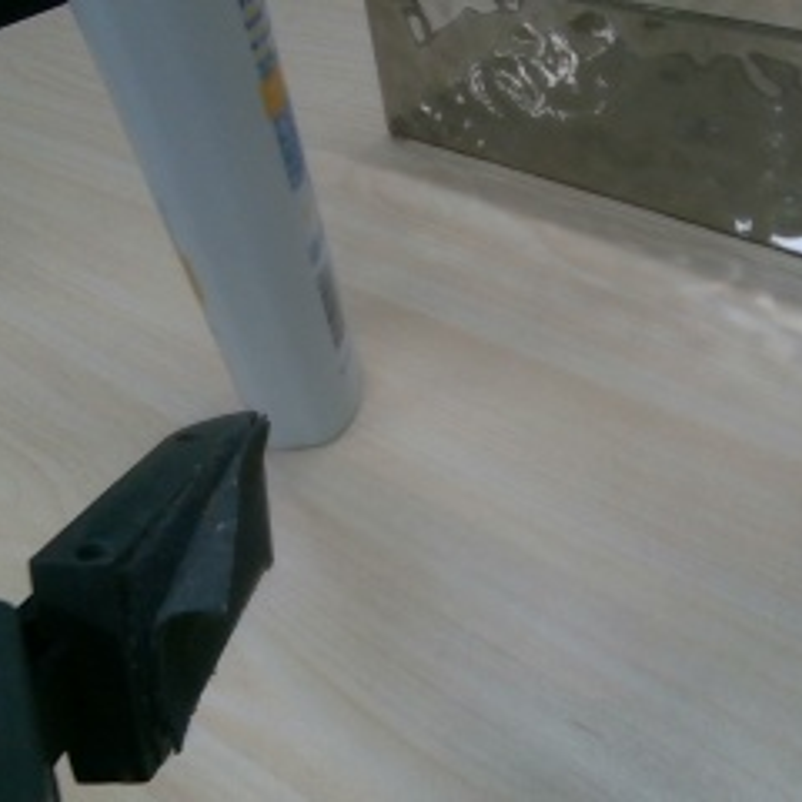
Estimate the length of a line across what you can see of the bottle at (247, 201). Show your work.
True span ≈ 3.5 cm
Endpoints: (171, 234), (309, 175)
Apparent span = √((309 − 171)² + (234 − 175)²) = 150 px
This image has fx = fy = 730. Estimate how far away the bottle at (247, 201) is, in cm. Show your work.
Distance = focal length × true span / apparent span = 730 × 3.5 / 150 = 17.0 cm
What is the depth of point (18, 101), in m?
0.41
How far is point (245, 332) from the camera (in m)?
0.19
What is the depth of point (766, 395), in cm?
21.9
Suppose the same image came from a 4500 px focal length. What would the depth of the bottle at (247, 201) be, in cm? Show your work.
Distance = focal length × true span / apparent span = 4500 × 3.5 / 150 = 105.0 cm
